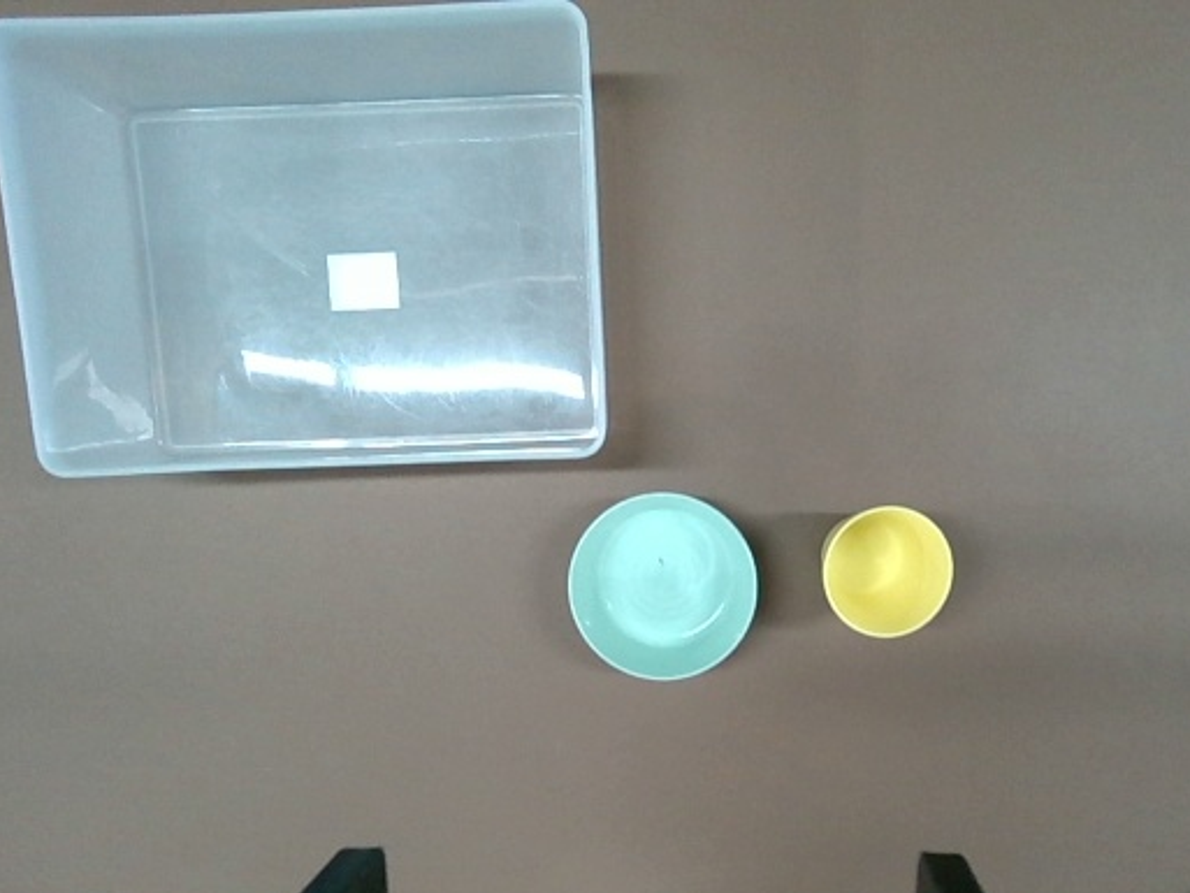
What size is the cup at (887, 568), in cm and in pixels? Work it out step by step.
Actual size ~ 8.6 cm
Edge pixels: (887, 506), (887, 636)
Apparent size = 636 - 506 = 130 px
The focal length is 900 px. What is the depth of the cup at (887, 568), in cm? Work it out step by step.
Distance = focal length * actual size / apparent size = 900 * 8.6 / 130 = 59.5 cm
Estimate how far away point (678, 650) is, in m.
0.602
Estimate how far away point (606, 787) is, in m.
0.628
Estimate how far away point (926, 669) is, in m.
0.619
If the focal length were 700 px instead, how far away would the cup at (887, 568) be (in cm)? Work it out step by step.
Distance = focal length * actual size / apparent size = 700 * 8.6 / 130 = 46.3 cm
